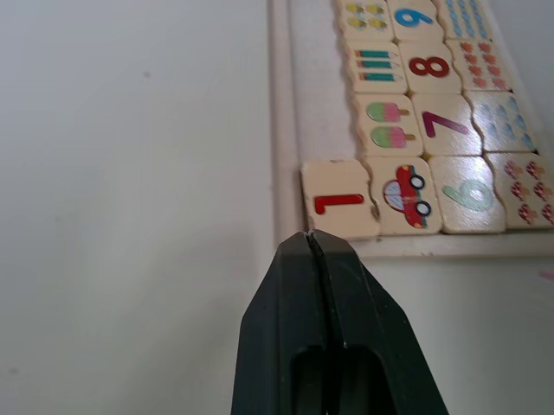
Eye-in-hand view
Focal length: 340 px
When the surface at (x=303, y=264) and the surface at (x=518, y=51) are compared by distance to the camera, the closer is the surface at (x=303, y=264).
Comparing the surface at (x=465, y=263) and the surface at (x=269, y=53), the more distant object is the surface at (x=269, y=53).
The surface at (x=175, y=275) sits 12.5 cm from the camera.
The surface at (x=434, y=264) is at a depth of 13.5 cm.
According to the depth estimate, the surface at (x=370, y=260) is 13.3 cm from the camera.
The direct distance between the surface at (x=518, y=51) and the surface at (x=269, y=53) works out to 14.0 cm.
